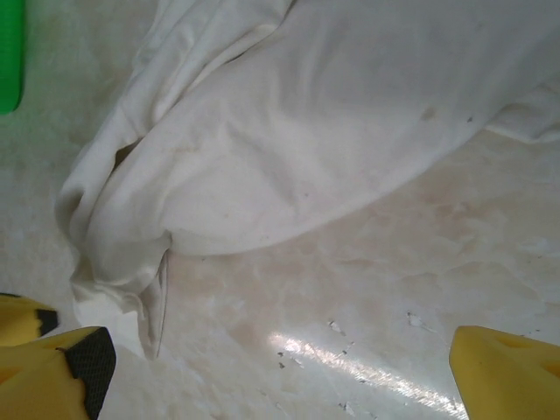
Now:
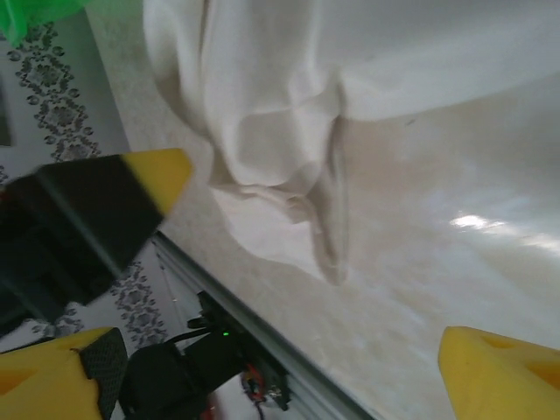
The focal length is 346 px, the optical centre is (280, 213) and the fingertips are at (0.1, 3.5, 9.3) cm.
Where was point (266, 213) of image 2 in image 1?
[108, 304]
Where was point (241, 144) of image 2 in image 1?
[104, 257]
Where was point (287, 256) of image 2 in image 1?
[118, 337]
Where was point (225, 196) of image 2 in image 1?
[80, 289]
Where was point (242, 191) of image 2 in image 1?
[94, 287]
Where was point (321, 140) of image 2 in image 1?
[155, 261]
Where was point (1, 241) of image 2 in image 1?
out of view
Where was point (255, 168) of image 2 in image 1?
[107, 273]
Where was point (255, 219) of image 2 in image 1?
[98, 307]
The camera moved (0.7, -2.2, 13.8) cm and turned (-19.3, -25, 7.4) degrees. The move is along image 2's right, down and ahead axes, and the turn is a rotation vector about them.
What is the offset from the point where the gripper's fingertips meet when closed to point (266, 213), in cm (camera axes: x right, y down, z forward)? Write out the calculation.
Match in image 1: (108, 304)
Lens distortion: small
Without the rotation = (108, 304) rotated by (19.3, 25, -7.4) degrees = (279, 190)
Parallax in y = 190 - 213 = -23 px
Pixels from centre = 190 - 213 = -23 px
Depth = (focal length × move down - pixels from centre × move ahead) / parallax = (346 × (-2.2) - (-23) × 13.8) / (-23) = (-761.2 - (-317.4)) / (-23) = -443.8 / (-23) = 19.3 cm
Right of the camera = (x - centre x) × depth / focal length = (266 - 280) × 19.3 / 346 = -0.8 cm
Down from the camera = (y - centre y) × depth / focal length = (213 - 213) × 19.3 / 346 = 0.0 cm
From the fingertips = (right, down, depth) - fingertips = (-0.8, 0.0, 19.3) - (0.1, 3.5, 9.3) = (-0.9, -3.5, 10.0) cm
If I closed now, would that point be between the fingertips? no
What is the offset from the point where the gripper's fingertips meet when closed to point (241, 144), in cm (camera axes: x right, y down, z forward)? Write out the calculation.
Match in image 1: (104, 257)
Lens distortion: small, but the shift is too small to rely on once the turn is undone
Estimated depth ≈ 15.8 cm
Right of the camera = (x - centre x) × depth / focal length = (241 - 280) × 15.8 / 346 = -1.8 cm
Down from the camera = (y - centre y) × depth / focal length = (144 - 213) × 15.8 / 346 = -3.2 cm
From the fingertips = (right, down, depth) - fingertips = (-1.8, -3.2, 15.8) - (0.1, 3.5, 9.3) = (-1.9, -6.7, 6.5) cm
If I closed now, would that point be between the fingertips? no
